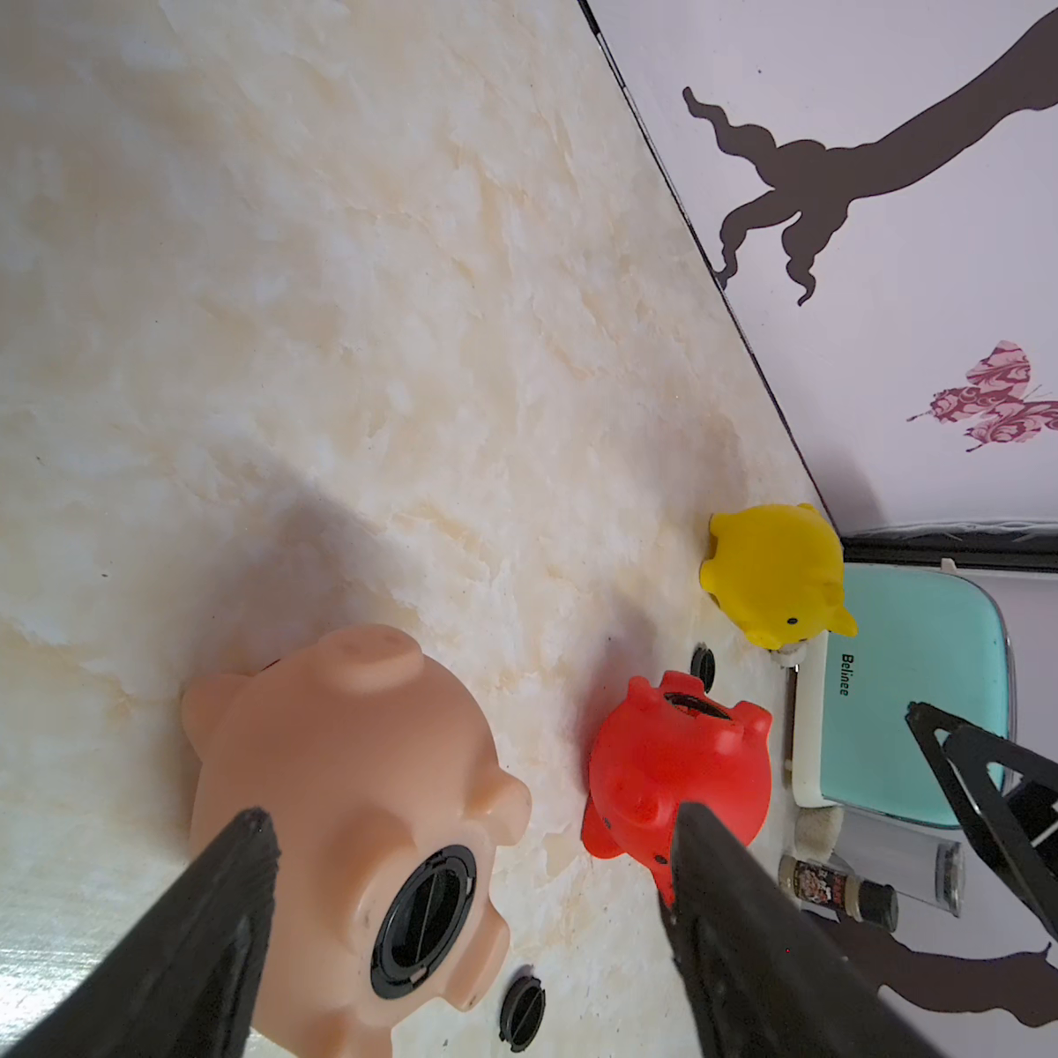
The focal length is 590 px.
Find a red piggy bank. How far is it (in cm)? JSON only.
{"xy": [681, 747], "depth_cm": 36.0}
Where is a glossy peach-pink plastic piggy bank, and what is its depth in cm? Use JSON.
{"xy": [346, 740], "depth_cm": 17.1}
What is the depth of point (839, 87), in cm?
45.0
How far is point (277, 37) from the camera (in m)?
0.25
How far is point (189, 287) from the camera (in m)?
0.23
